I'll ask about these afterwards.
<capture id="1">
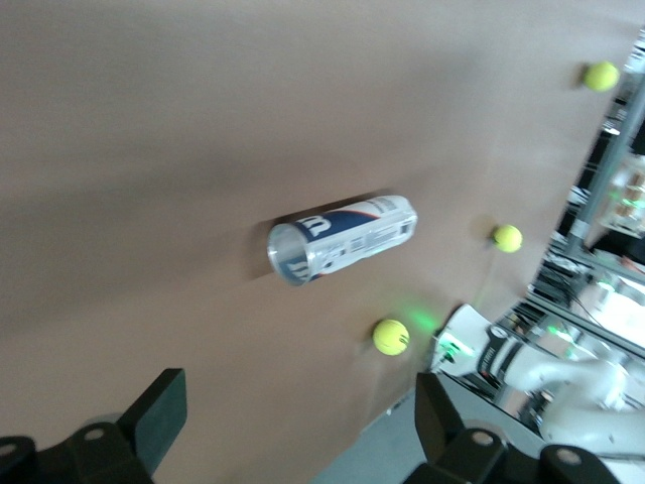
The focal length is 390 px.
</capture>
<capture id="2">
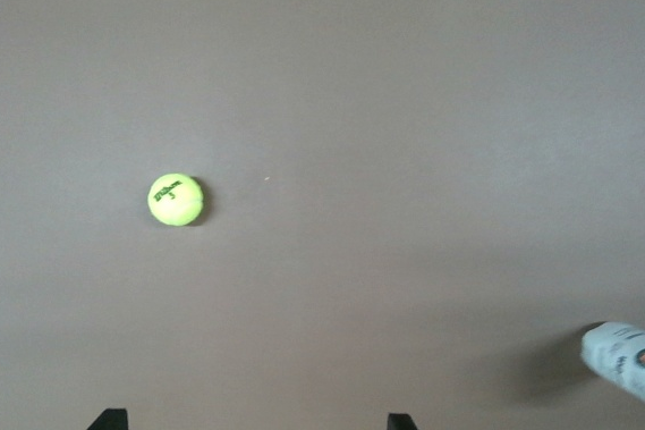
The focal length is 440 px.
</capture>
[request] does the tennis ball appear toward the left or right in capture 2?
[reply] left
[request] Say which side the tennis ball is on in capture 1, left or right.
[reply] right
